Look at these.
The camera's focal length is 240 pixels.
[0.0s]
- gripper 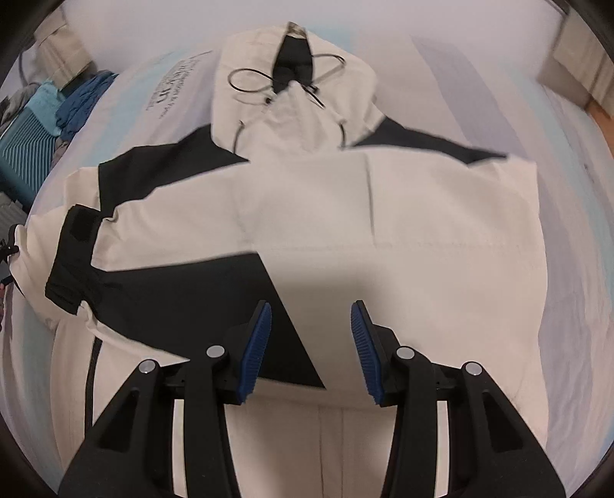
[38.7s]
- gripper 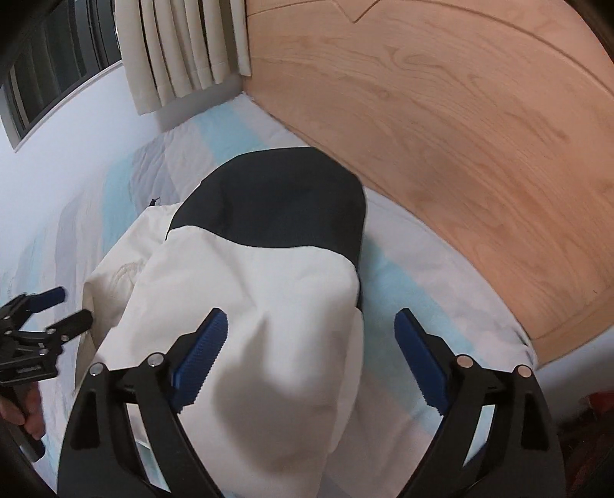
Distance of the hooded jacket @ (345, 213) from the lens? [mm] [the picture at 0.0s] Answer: I'd say 168 mm.
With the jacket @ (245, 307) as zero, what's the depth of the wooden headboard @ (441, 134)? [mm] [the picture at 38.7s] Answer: 149 mm.
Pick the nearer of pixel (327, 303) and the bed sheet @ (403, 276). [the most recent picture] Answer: Going with pixel (327, 303).
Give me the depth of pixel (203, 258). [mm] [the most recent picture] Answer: I'd estimate 149 mm.
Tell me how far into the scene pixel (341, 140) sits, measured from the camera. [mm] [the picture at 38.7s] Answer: I'd say 494 mm.
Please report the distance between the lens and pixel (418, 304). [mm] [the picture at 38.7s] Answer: Close to 319 mm.
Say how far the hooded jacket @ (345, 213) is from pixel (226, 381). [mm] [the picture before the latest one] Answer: ~135 mm
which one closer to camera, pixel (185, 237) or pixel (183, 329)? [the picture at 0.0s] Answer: The nearer one is pixel (183, 329).
